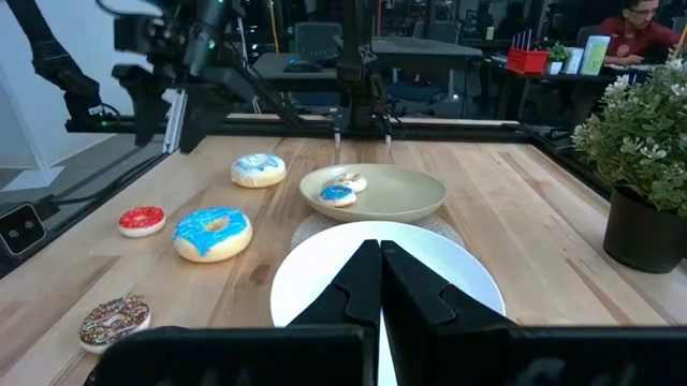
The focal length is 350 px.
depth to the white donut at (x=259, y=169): 52.5 centimetres
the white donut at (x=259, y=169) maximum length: 8.2 centimetres
